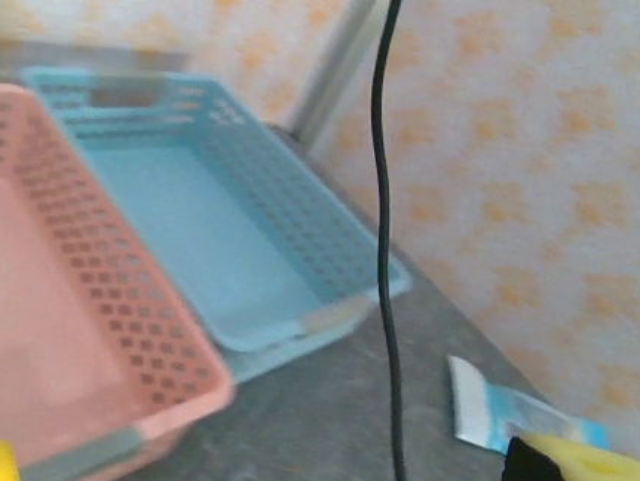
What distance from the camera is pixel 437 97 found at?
2.308ft

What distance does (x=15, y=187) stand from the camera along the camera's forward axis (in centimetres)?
44.5

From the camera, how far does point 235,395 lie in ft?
1.36

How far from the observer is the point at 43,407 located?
1.084 feet

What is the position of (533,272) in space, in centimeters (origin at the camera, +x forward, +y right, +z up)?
(66.6, 23.1, -3.5)

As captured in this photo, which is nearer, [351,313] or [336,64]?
[351,313]

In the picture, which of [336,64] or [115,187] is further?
[336,64]

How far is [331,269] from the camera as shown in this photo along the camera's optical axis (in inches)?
20.78

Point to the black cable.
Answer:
(383, 190)

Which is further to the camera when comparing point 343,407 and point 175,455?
point 343,407

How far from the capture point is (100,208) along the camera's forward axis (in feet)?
1.24

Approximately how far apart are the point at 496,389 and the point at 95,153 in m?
0.43

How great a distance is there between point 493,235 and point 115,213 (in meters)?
0.46

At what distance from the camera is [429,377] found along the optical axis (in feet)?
1.77

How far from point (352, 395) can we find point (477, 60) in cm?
40.5

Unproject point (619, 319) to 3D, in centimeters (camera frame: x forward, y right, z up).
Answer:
(62.1, 29.9, -8.0)

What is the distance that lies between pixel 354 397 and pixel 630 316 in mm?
316

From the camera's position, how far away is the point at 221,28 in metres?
0.61
